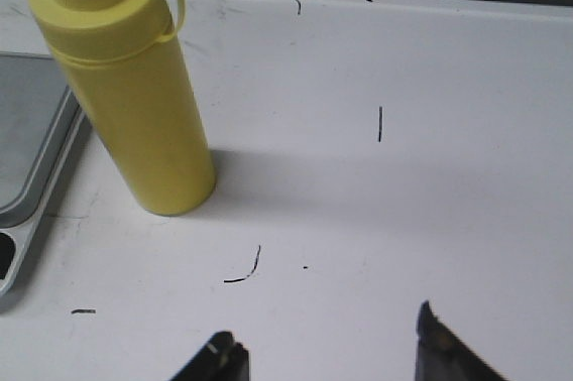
Question: From the camera's view, which way would the bottle seen at column 115, row 48 have to be slid to move it away from the gripper, right or left?
Answer: left

Question: Splitting the image down the middle and listing items per half, on which half's list, left or right, does the bottle seen at column 115, row 48 not appear?
Answer: right

